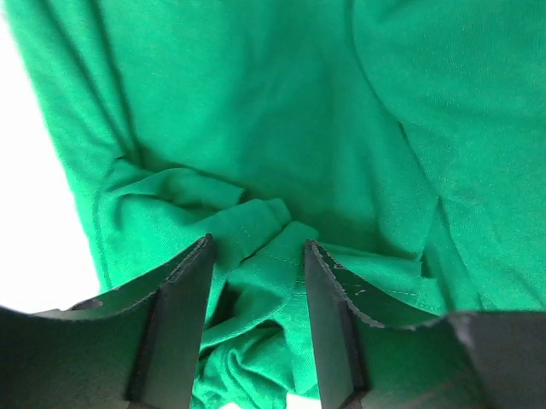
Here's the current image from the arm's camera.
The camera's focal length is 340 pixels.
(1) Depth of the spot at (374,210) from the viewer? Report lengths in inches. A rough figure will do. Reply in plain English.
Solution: The z-distance from the camera to the spot at (374,210) is 6 inches.
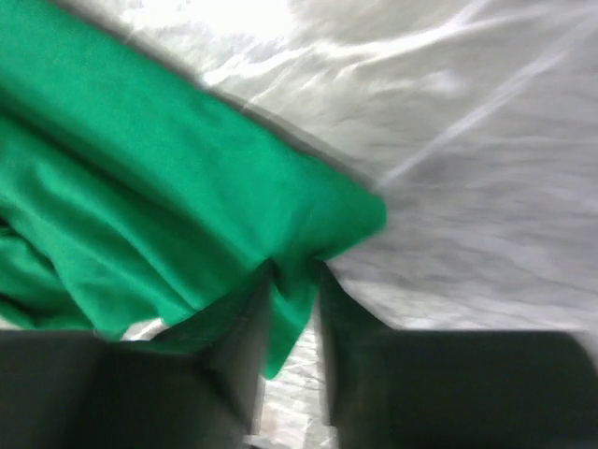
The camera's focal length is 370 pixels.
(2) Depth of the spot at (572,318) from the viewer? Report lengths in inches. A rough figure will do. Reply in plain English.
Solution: The z-distance from the camera to the spot at (572,318) is 5 inches.
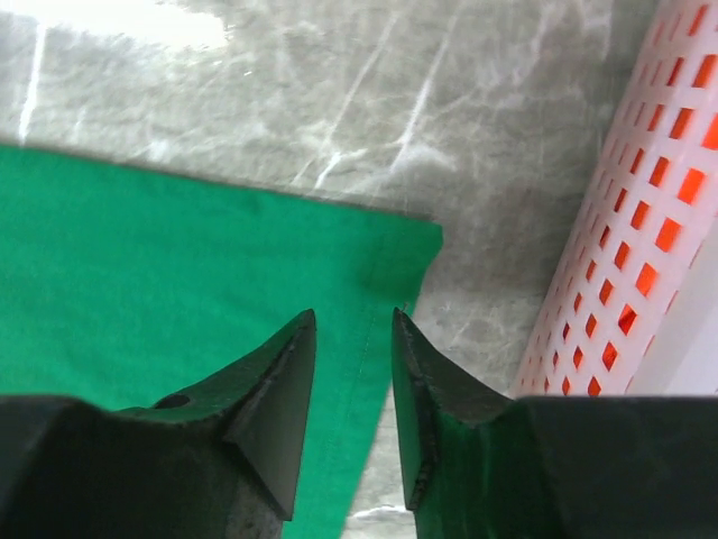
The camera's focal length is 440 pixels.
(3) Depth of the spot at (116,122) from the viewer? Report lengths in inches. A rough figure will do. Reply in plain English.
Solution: The z-distance from the camera to the spot at (116,122) is 6 inches.
